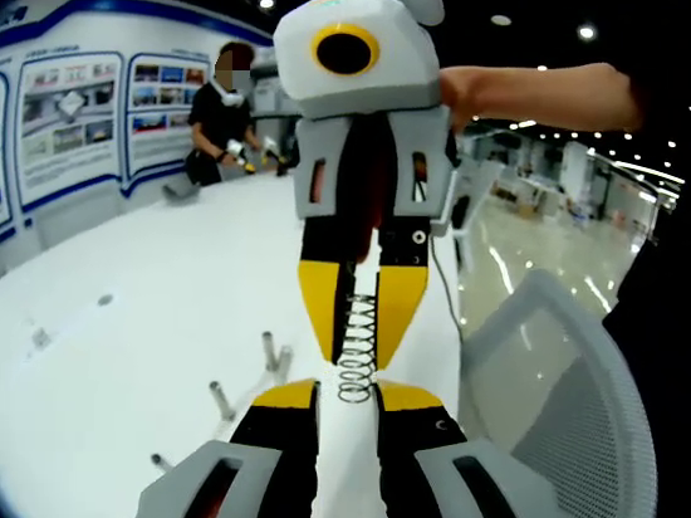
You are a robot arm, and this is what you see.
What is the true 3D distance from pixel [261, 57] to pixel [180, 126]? About 43.7 inches.
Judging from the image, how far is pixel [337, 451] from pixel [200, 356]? About 8.3 inches.
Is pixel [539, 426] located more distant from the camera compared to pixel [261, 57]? No.
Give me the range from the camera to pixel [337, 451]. About 8.2 inches.
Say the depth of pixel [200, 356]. About 11.6 inches.
